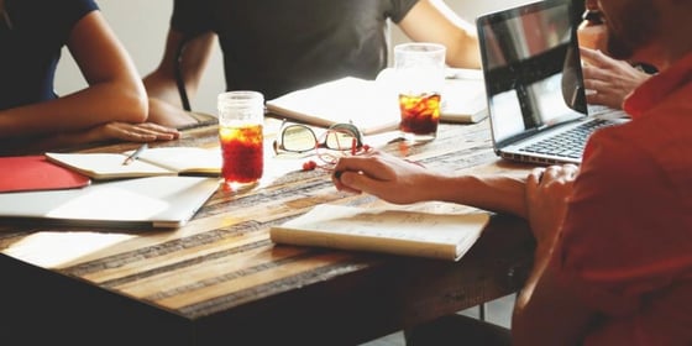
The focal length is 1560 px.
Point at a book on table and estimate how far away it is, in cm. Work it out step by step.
Position in the image: (377, 101)
Opposite edges: (268, 106), (483, 99)
Size in the image = sqrt((483 - 268)^2 + (106 - 99)^2) = 215 px
True size: about 35.7 cm
Depth = focal length * true size / size in the image = 1560 * 35.7 / 215 = 259.0 cm
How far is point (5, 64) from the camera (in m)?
2.730
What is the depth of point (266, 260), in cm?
189.5
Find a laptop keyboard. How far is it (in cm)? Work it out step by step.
Position in the image: (567, 140)
Opposite edges: (522, 150), (612, 124)
Size in the image = sqrt((612 - 522)^2 + (150 - 124)^2) = 94 px
True size: about 14.0 cm
Depth = focal length * true size / size in the image = 1560 * 14.0 / 94 = 232.3 cm
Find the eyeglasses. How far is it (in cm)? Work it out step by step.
Position in the image: (314, 142)
Opposite edges: (274, 141), (361, 137)
Size in the image = sqrt((361 - 274)^2 + (141 - 137)^2) = 87 px
True size: about 13.2 cm
Depth = focal length * true size / size in the image = 1560 * 13.2 / 87 = 236.7 cm
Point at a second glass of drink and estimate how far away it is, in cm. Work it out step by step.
Position in the image: (419, 88)
Opposite edges: (419, 141), (420, 42)
Size in the image = sqrt((420 - 419)^2 + (141 - 42)^2) = 99 px
True size: about 15.3 cm
Depth = focal length * true size / size in the image = 1560 * 15.3 / 99 = 241.1 cm
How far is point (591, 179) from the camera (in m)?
1.655
